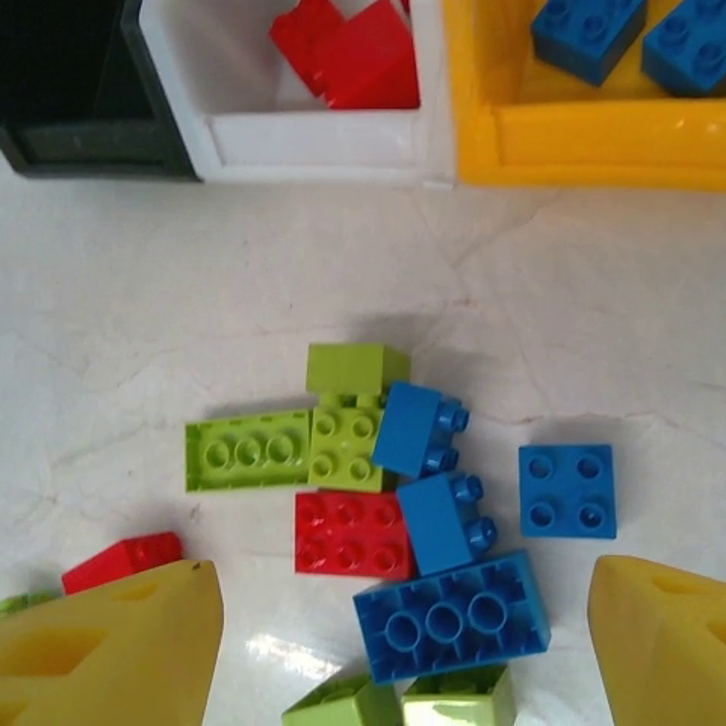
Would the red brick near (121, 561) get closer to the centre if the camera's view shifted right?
No

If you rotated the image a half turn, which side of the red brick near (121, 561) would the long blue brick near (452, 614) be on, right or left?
Left

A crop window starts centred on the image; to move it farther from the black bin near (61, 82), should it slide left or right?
Right

